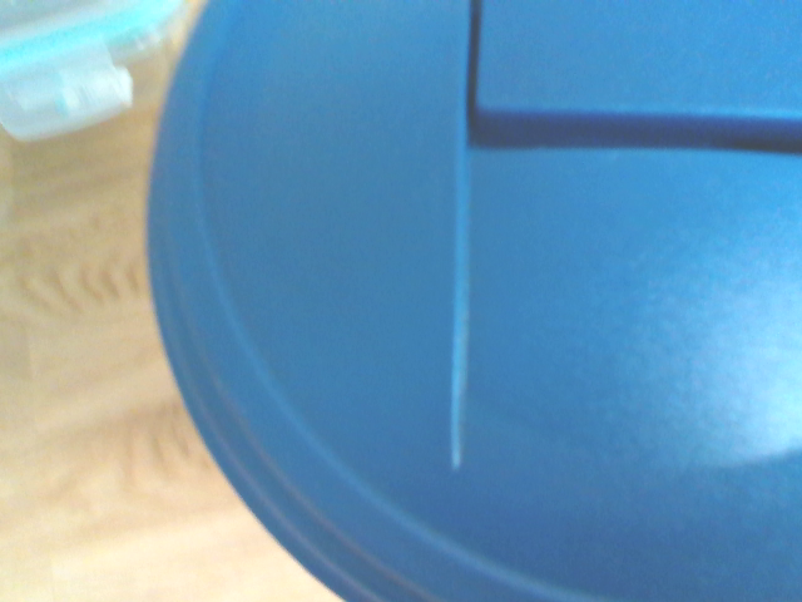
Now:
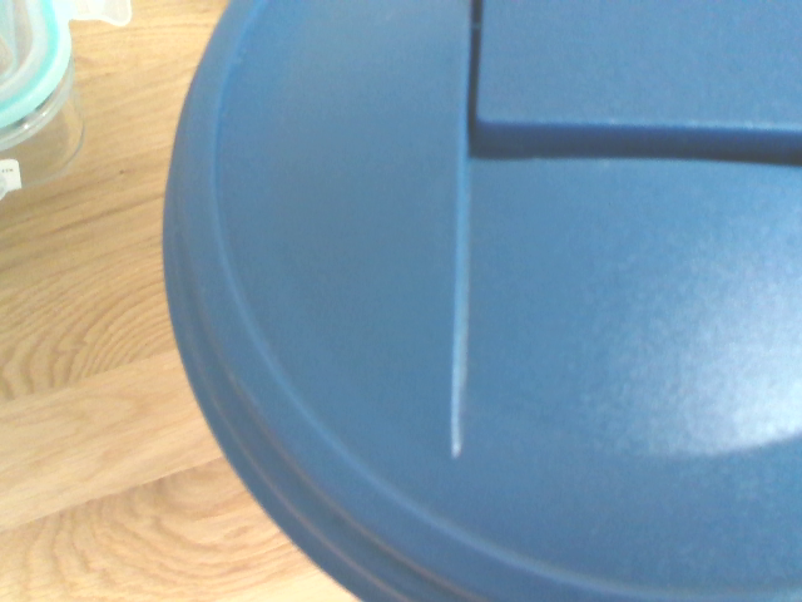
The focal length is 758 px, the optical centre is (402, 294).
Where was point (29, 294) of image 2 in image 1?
[133, 200]
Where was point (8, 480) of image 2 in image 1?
[114, 374]
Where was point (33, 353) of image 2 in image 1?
[137, 256]
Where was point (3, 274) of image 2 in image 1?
[108, 180]
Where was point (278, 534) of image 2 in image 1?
hidden
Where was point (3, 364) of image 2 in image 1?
[109, 265]
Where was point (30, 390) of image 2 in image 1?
[135, 291]
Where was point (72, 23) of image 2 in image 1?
out of view
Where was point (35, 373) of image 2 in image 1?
[140, 275]
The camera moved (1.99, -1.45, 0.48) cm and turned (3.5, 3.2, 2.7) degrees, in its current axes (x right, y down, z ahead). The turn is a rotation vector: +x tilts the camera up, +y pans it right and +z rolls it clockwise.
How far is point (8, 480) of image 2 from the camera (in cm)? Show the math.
In image 1: (114, 374)
Lens distortion: small
Without the rotation = (114, 374) rotated by (-3.5, -3.2, -2.7) degrees = (67, 439)
Disparity in x = 67 - 8 = 59 px
Pixels from centre = 67 - 402 = -335 px
Depth = (focal length * move right - pixels from centre * move ahead) / disparity = (758 * 1.99 - (-335) * 0.48) / 59 = (1508.42 - (-160.8)) / 59 = 1669.22 / 59 = 28.3 cm
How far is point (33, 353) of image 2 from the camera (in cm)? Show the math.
In image 1: (137, 256)
Lens distortion: small
Without the rotation = (137, 256) rotated by (-3.5, -3.2, -2.7) degrees = (88, 316)
Disparity in x = 88 - 33 = 55 px
Pixels from centre = 88 - 402 = -314 px
Depth = (focal length * move right - pixels from centre * move ahead) / disparity = (758 * 1.99 - (-314) * 0.48) / 55 = (1508.42 - (-150.72)) / 55 = 1659.14 / 55 = 30.2 cm
